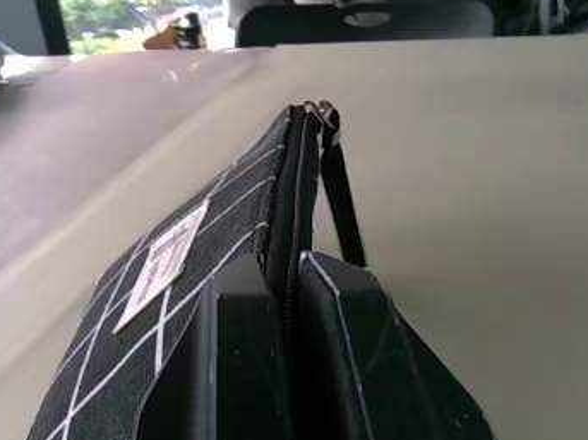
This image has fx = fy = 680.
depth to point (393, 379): 6.7 cm
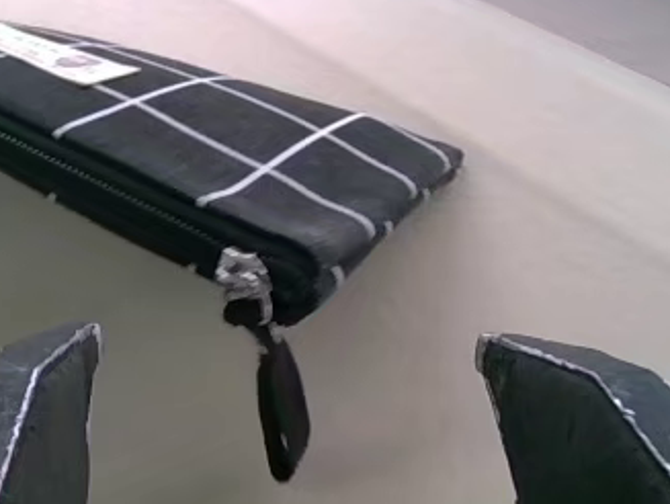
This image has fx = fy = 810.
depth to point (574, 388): 8.3 cm
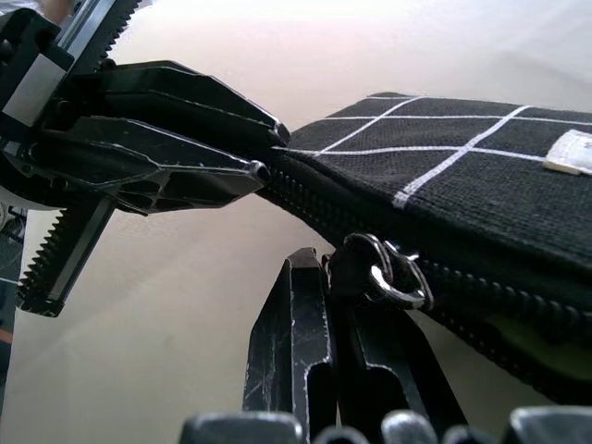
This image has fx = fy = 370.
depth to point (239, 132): 10.0 cm
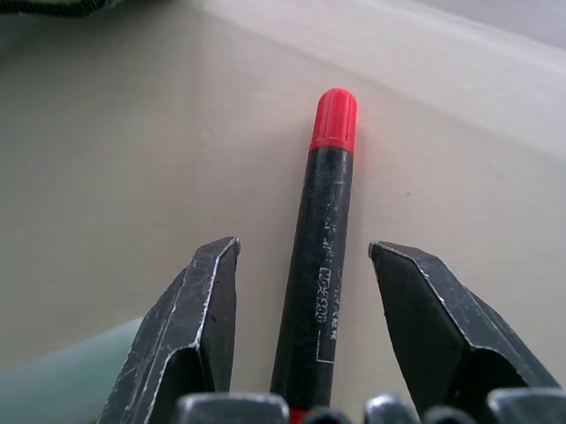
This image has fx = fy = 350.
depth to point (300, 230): 12.1 cm
